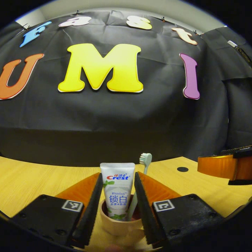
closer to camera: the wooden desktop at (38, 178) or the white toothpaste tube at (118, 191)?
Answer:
white toothpaste tube
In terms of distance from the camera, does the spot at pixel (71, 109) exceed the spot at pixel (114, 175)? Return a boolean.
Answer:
true
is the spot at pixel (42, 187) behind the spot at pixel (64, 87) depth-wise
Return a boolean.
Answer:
false
